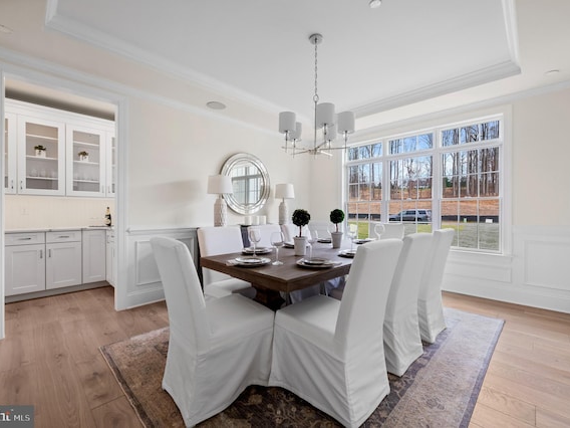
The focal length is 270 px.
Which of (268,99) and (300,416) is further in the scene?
(268,99)

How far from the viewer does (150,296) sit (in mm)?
3420

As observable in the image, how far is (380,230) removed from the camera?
9.51 ft

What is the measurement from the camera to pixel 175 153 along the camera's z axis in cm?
366

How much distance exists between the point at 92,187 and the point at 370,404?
15.1 feet

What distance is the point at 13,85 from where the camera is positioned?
11.4 ft

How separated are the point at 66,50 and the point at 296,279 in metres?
2.85

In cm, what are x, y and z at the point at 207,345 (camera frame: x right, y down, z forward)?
(-42, 71, 149)

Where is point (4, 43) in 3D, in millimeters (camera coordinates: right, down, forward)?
(-2414, -1466, 2378)

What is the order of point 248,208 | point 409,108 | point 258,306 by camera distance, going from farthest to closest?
point 248,208 → point 409,108 → point 258,306

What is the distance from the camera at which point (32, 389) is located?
5.79ft

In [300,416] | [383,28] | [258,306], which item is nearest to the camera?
[300,416]

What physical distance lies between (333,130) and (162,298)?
9.64 ft

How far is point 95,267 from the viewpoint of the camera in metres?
4.01

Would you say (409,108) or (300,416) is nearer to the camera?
(300,416)

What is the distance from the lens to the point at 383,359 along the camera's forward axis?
1683 mm

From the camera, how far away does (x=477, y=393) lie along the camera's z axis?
174 centimetres

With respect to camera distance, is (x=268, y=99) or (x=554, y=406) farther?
(x=268, y=99)

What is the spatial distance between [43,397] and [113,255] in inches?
87.4

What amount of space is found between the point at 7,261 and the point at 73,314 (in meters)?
1.19

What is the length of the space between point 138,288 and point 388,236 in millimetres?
3106

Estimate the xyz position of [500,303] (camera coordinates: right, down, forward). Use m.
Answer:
(2.68, 1.12, 3.40)

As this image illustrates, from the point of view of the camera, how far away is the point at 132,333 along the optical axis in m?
2.59
